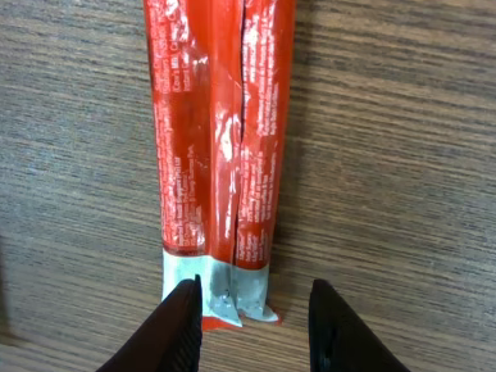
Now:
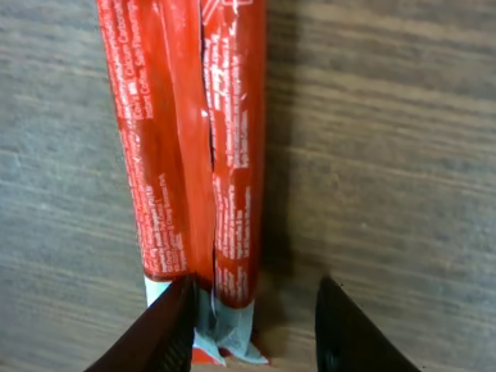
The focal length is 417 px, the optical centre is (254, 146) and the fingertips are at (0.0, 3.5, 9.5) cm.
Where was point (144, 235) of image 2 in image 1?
[166, 206]
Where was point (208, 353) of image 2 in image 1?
[224, 319]
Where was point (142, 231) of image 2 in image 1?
[165, 202]
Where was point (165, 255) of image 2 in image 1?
[184, 228]
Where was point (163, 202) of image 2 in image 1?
[188, 173]
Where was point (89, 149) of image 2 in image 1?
[118, 141]
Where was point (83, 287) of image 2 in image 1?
[108, 268]
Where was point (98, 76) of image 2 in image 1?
[128, 75]
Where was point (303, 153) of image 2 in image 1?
[310, 142]
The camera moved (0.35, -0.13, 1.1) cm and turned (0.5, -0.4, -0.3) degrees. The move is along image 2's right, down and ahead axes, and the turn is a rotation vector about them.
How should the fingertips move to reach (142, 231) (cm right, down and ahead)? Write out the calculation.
Same point in image 1: (165, 202)
Lens distortion: small
With the camera's turn undone = (165, 202) rotated by (-0.5, 0.4, 0.3) degrees = (168, 205)
Parallax in x = 168 − 142 = 26 px
Pixels from centre = 168 − 254 = -86 px
Depth = (focal length × move right − pixels from centre × move ahead) / parallax = (417 × 0.35 − (-86) × 1.1) / 26 = (145.95 − (-94.6)) / 26 = 240.55 / 26 = 9.3 cm
Right of the camera = (x − centre x) × depth / focal length = (142 − 254) × 9.3 / 417 = -2.5 cm
Down from the camera = (y − centre y) × depth / focal length = (231 − 146) × 9.3 / 417 = 1.9 cm
From the fingertips = (right, down, depth) − fingertips = (-2.5, 1.9, 9.3) − (0.0, 3.5, 9.5) = (-2.5, -1.6, -0.2) cm
Between the fingers? maybe
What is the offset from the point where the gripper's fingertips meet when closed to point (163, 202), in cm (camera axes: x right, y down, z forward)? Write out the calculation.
Same point in image 1: (188, 173)
Lens distortion: small
With the camera's turn undone = (188, 173) rotated by (-0.5, 0.4, 0.3) degrees = (191, 176)
Parallax in x = 191 − 163 = 28 px
Pixels from centre = 191 − 254 = -63 px
Depth = (focal length × move right − pixels from centre × move ahead) / parallax = (417 × 0.35 − (-63) × 1.1) / 28 = (145.95 − (-69.3)) / 28 = 215.25 / 28 = 7.7 cm
Right of the camera = (x − centre x) × depth / focal length = (163 − 254) × 7.7 / 417 = -1.7 cm
Down from the camera = (y − centre y) × depth / focal length = (202 − 146) × 7.7 / 417 = 1.0 cm
From the fingertips = (right, down, depth) − fingertips = (-1.7, 1.0, 7.7) − (0.0, 3.5, 9.5) = (-1.7, -2.5, -1.8) cm
Between the fingers? no
